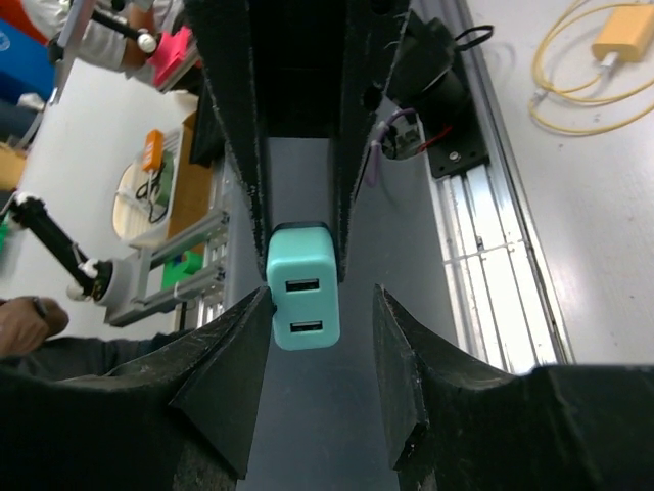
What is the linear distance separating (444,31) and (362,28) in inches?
12.78

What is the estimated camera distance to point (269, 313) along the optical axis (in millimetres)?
141

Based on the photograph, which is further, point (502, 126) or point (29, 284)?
point (29, 284)

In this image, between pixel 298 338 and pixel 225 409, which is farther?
pixel 298 338

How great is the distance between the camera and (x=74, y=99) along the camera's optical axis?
2.029m

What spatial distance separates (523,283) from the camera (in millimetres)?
396

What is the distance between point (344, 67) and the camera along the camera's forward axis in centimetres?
14.0

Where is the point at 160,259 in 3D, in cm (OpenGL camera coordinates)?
(-39.8, -3.6, -91.3)

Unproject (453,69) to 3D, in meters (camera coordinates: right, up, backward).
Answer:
(0.156, 0.231, -0.528)

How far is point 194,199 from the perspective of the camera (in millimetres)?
1014

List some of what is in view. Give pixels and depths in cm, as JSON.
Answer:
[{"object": "yellow charger", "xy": [623, 39], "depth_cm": 38.4}]

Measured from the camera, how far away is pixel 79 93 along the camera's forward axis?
2038 millimetres

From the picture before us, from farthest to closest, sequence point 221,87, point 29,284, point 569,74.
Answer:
point 29,284 > point 569,74 > point 221,87

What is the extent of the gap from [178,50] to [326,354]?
3.727ft

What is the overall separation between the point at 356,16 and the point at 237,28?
3.8 centimetres

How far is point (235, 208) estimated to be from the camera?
0.796m

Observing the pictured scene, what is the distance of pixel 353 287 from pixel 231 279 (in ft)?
0.929

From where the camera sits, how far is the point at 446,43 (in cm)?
40.9
